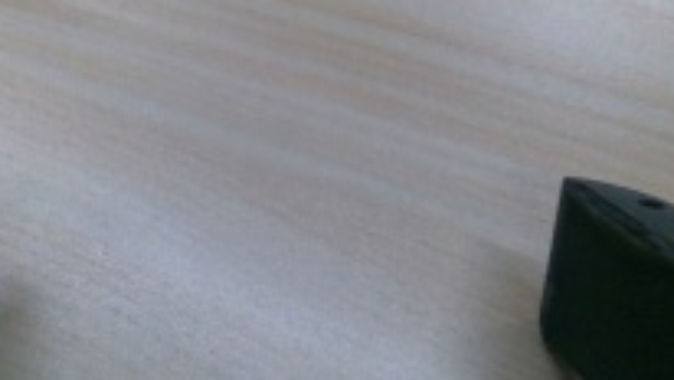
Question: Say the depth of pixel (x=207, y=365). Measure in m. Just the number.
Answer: 0.112

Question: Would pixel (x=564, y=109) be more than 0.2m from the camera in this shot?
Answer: nope

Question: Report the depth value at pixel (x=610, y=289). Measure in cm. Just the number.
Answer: 9.1

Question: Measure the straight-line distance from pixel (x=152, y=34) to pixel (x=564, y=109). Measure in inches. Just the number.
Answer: 3.2

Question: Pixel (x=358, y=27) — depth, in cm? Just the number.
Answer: 14.5

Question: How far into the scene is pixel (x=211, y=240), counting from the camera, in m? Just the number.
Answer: 0.121

